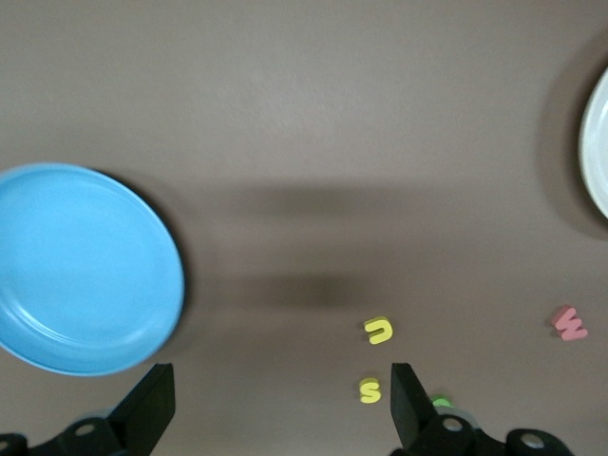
Distance from the jaw tips to the blue plate at x=82, y=271 along the approach axis in centimeters? Just the number. Answer: 18.1
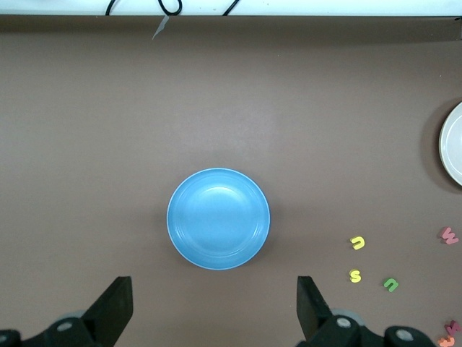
Distance from the jaw tips to the blue plate at x=219, y=219 along the approach axis in centimeters? Just the number. Answer: 39.0
